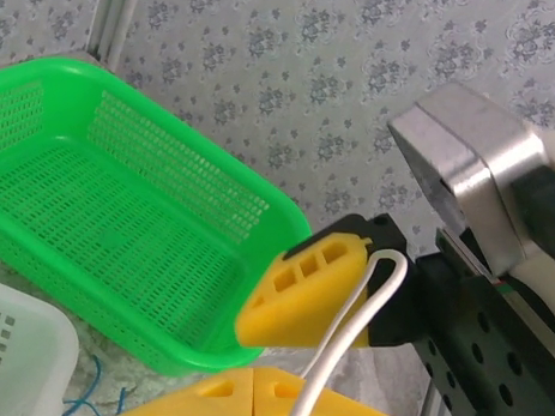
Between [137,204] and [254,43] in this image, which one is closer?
[137,204]

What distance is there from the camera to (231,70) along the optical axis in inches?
28.60

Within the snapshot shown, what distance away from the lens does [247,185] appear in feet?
1.825

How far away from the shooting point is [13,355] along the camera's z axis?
324 millimetres

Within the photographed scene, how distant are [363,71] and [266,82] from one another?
148 millimetres

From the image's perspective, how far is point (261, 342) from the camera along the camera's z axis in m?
0.197

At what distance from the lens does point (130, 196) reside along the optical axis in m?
0.566

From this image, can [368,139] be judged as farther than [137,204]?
Yes

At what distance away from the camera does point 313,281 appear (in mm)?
187

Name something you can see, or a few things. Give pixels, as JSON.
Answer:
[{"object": "pale cable", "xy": [336, 350]}]

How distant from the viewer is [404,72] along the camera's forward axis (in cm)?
62.4

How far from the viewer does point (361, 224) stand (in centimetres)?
19.7

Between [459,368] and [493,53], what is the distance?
501mm

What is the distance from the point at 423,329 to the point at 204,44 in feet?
2.079

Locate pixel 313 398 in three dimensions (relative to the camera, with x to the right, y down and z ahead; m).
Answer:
(0.005, 0.029, 0.071)

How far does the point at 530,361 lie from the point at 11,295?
307 millimetres

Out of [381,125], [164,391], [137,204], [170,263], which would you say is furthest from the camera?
[381,125]

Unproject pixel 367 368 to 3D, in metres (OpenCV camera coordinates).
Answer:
(0.108, 0.195, 0.575)
